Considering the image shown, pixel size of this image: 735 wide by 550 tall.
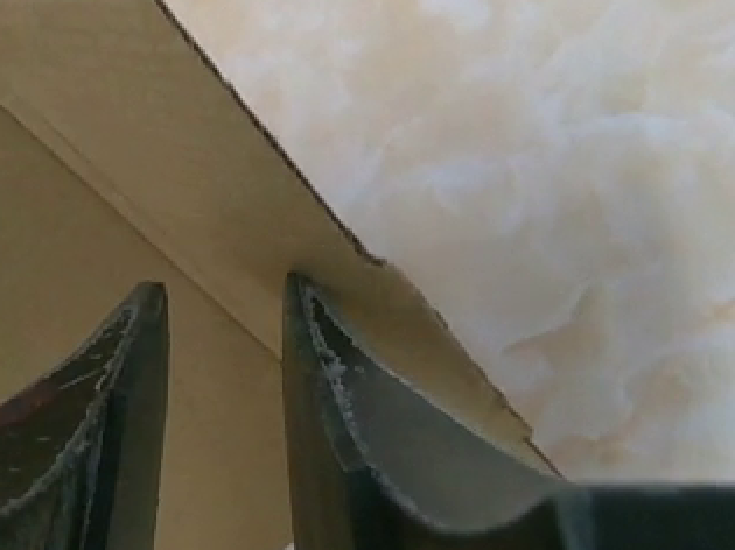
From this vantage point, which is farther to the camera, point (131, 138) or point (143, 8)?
point (131, 138)

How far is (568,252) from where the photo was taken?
24.5 centimetres

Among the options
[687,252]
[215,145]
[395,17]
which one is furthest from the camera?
[395,17]

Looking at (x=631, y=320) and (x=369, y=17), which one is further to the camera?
(x=369, y=17)

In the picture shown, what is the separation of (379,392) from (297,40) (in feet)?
0.739

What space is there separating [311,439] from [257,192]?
4.9cm

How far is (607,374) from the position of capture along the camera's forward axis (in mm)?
233

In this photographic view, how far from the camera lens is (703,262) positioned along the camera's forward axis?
0.756 ft

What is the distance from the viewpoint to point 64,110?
0.136m

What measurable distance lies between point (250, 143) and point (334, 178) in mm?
149

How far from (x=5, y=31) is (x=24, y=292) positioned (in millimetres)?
55

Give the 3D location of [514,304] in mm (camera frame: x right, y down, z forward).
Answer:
(38, 7, 247)

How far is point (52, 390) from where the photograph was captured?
0.314 ft

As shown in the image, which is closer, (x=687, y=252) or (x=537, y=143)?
(x=687, y=252)

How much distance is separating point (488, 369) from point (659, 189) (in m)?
0.063

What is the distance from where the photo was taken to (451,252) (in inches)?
10.20

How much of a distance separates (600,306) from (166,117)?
14.0cm

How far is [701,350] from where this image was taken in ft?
0.740

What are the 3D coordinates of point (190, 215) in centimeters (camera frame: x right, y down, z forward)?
(-3.0, -1.0, 15.1)

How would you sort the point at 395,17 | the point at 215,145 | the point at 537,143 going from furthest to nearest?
the point at 395,17
the point at 537,143
the point at 215,145

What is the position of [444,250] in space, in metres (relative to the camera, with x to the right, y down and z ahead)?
(0.021, -0.007, 0.260)

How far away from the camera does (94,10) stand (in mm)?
119

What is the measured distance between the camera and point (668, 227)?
23.6cm
